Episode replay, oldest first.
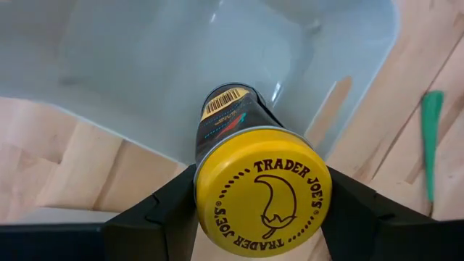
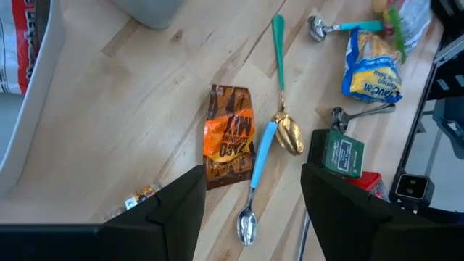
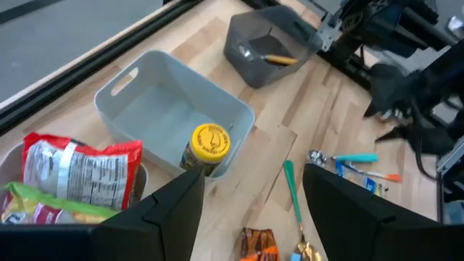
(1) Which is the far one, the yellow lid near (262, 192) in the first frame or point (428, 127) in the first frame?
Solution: Point (428, 127) in the first frame is further.
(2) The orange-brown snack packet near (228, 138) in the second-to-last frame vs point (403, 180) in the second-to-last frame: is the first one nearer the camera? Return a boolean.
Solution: true
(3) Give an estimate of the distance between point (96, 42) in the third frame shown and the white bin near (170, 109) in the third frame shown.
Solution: Roughly 1367mm.
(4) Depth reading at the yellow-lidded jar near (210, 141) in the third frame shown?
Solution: I'd estimate 284mm.
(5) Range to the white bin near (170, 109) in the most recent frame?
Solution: That's 408mm.
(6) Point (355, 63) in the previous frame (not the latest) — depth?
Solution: I'd say 356mm.
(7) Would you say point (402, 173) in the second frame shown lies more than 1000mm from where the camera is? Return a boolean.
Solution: false
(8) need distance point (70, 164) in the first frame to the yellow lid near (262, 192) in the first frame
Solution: About 189mm apart.
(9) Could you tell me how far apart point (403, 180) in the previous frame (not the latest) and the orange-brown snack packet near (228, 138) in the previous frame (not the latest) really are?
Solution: 357mm or so.
